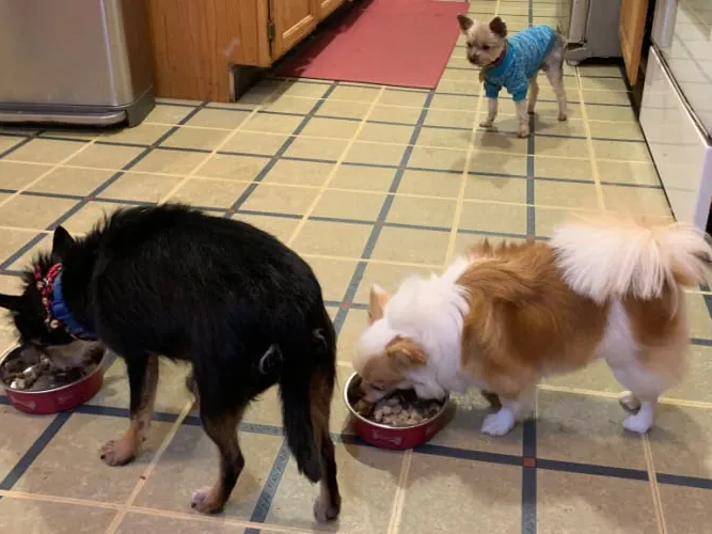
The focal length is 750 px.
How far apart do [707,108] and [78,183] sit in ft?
6.92

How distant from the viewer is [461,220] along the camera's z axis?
8.08 feet

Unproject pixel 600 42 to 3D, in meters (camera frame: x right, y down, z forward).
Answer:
(1.33, -1.22, 4.05)

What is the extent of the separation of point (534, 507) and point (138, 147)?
87.6 inches

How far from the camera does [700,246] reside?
144cm

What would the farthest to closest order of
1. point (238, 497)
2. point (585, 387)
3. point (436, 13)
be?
point (436, 13) → point (585, 387) → point (238, 497)

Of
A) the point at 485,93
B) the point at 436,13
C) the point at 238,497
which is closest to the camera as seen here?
the point at 238,497

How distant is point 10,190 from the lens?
2619mm

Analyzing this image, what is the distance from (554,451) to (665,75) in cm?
178

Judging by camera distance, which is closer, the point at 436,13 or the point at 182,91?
the point at 182,91

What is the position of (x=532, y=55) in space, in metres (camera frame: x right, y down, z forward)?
(0.75, -0.90, 3.17)

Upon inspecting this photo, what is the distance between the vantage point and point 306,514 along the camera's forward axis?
1399 millimetres

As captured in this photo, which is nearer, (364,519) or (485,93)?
(364,519)

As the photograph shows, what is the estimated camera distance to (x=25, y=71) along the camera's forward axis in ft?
10.2

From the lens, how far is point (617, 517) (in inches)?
54.9

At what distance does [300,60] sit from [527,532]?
3.24 meters

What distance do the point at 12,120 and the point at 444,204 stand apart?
6.24ft

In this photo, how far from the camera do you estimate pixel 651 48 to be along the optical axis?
10.2 feet

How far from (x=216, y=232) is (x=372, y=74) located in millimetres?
2767

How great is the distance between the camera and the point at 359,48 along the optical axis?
428cm

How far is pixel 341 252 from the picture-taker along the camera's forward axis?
224 centimetres

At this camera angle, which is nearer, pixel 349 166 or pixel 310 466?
pixel 310 466

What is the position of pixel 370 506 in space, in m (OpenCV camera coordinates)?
(0.03, 0.46, 1.42)
